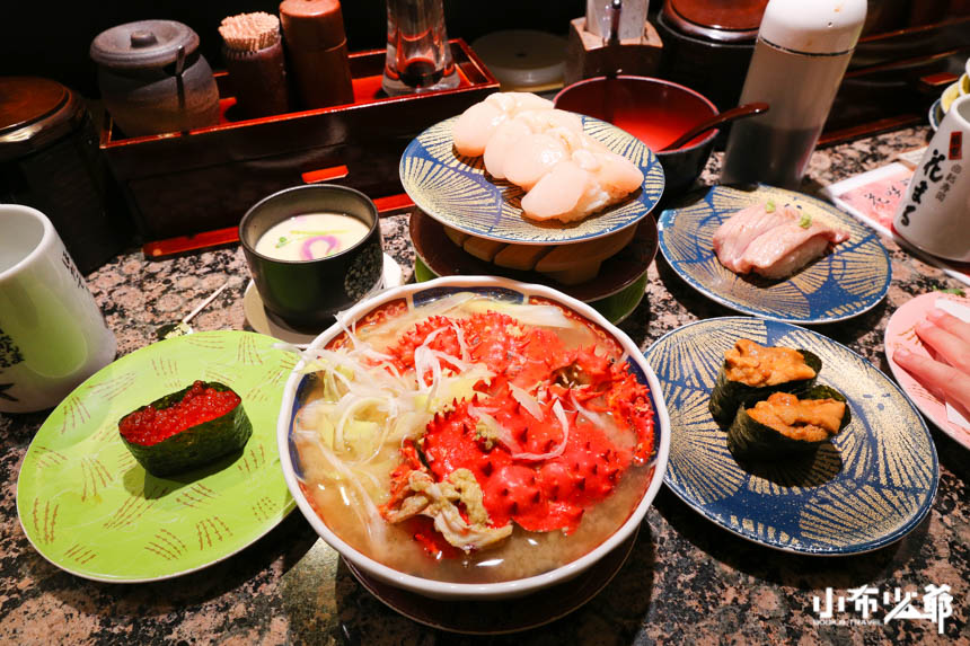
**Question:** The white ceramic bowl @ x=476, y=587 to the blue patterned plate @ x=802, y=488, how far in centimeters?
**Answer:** 18.0 centimeters.

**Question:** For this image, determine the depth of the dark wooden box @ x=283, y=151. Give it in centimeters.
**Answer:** 47.3 centimeters.

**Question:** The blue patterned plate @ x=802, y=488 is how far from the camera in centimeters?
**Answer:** 34.1 centimeters.

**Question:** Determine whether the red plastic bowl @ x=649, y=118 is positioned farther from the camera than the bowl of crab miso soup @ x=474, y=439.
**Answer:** Yes.

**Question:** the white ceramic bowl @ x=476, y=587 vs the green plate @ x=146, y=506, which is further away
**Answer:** The green plate.

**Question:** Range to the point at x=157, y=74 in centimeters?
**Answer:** 42.7 centimeters.

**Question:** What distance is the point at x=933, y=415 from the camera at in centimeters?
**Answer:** 36.8 centimeters.

